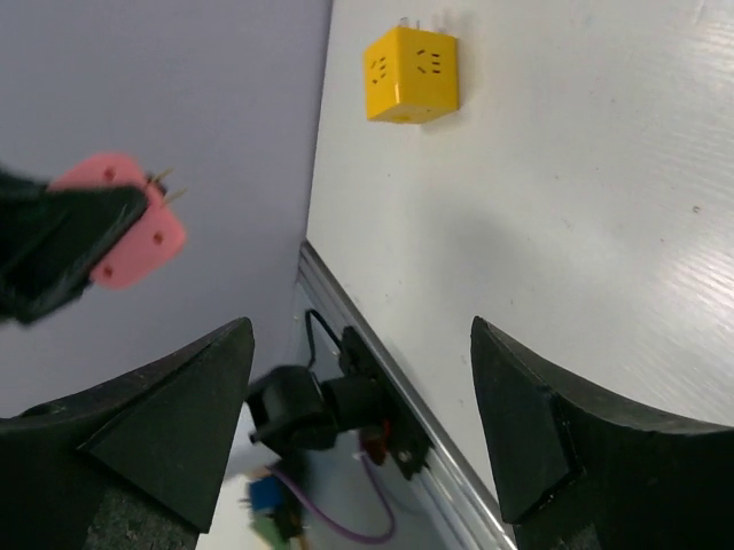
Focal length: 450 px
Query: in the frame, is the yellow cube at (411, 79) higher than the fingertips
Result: yep
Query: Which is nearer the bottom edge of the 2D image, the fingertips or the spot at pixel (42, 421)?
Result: the spot at pixel (42, 421)
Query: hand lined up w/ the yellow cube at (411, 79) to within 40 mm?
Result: nope
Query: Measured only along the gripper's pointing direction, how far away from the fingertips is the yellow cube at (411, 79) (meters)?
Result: 0.257 m
